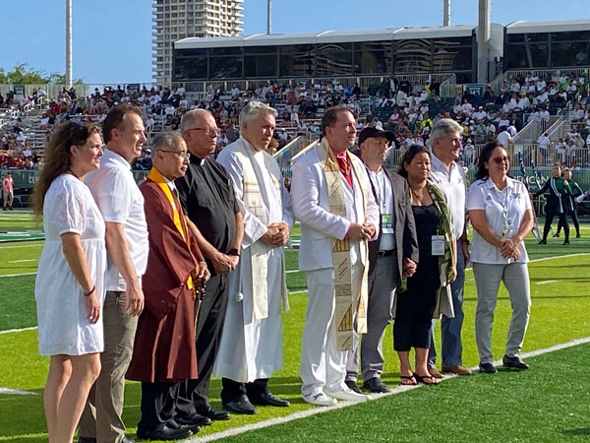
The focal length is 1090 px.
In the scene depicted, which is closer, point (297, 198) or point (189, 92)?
point (297, 198)

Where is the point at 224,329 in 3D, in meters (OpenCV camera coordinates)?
(-0.49, 0.75, 7.63)

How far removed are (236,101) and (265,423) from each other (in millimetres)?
43801

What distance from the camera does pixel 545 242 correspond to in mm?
23781

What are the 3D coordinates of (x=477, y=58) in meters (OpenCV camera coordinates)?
(7.73, -6.90, 46.25)

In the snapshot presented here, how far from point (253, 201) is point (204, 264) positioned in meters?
1.03

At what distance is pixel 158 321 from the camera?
658 cm

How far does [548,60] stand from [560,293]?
32423 mm

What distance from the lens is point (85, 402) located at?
18.9 ft

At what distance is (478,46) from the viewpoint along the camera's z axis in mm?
45562

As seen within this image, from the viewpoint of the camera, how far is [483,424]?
7.07m

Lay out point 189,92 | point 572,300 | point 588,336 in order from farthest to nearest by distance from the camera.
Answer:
1. point 189,92
2. point 572,300
3. point 588,336

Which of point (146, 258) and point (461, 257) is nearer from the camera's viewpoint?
point (146, 258)

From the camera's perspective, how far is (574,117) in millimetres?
39094

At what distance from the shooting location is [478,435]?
678cm

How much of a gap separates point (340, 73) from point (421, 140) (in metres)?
12.1

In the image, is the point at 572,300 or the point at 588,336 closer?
the point at 588,336

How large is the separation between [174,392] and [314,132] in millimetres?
37297

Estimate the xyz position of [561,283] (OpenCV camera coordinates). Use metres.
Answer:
(3.89, 0.90, 15.91)

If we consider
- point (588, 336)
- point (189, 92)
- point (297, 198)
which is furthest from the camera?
point (189, 92)

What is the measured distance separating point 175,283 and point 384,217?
2.27 metres

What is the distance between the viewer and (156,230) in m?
6.64

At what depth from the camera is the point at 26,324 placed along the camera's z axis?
1166 cm
